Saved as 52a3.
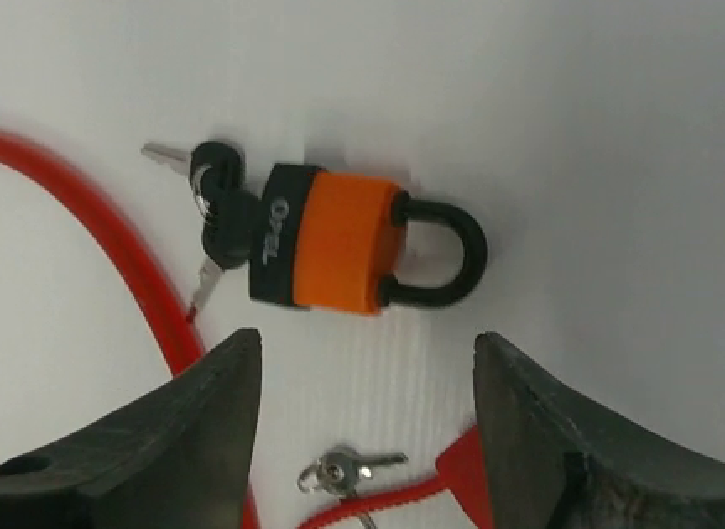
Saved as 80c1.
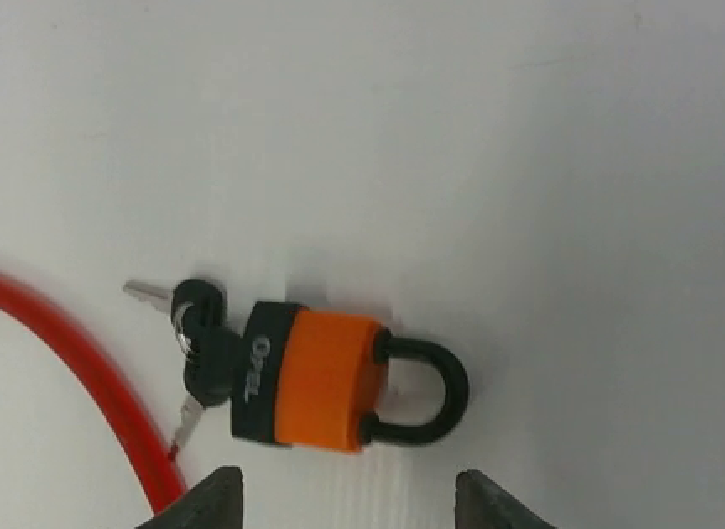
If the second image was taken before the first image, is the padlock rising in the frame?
yes
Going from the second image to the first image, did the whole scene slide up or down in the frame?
up
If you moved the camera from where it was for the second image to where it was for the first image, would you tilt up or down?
down
